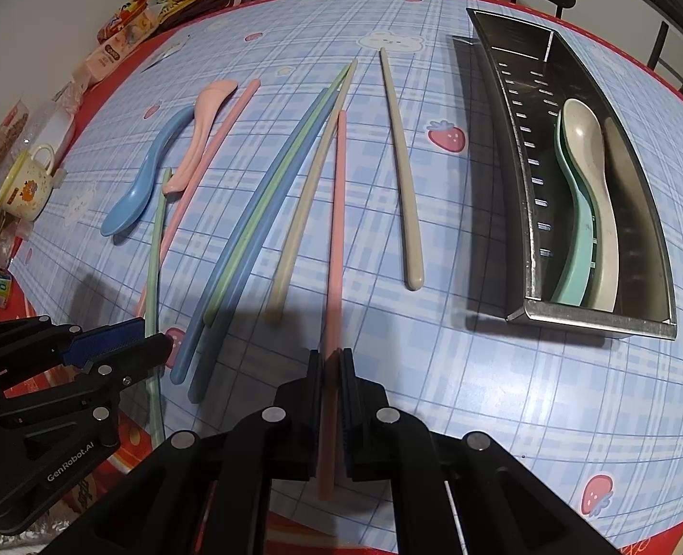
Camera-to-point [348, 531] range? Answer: 10.1 centimeters
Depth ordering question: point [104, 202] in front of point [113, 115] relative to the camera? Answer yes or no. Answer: yes
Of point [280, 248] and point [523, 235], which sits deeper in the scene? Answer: point [280, 248]
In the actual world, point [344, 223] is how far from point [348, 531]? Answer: 15.8 centimeters
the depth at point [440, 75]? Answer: 19.0 centimeters
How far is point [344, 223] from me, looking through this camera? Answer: 15.5 centimeters
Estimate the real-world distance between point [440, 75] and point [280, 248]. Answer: 19.1 centimeters
